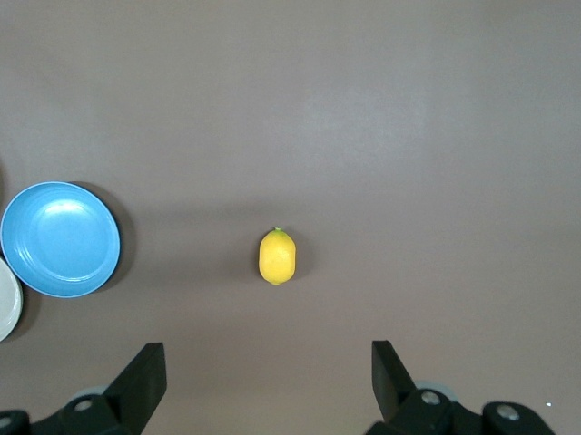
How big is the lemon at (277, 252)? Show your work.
Actual span: about 9.2 cm
Edges: (277, 227), (277, 285)
Span in pixels = 285 - 227 = 58 px
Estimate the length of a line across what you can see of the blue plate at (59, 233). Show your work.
Actual span: about 19.5 cm
Edges: (59, 182), (59, 296)
Span in pixels = 296 - 182 = 114 px
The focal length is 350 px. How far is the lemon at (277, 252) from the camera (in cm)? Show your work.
Distance = focal length * actual span / span in pixels = 350 * 9.2 / 58 = 55.5 cm
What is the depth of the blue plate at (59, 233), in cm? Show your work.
Distance = focal length * actual span / span in pixels = 350 * 19.5 / 114 = 59.9 cm
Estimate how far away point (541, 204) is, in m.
0.586
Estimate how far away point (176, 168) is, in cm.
58.3
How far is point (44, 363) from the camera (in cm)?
64.3
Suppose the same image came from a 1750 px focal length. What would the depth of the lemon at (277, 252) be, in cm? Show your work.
Distance = focal length * actual span / span in pixels = 1750 * 9.2 / 58 = 277.6 cm
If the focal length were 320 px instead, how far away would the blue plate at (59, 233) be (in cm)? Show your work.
Distance = focal length * actual span / span in pixels = 320 * 19.5 / 114 = 54.7 cm
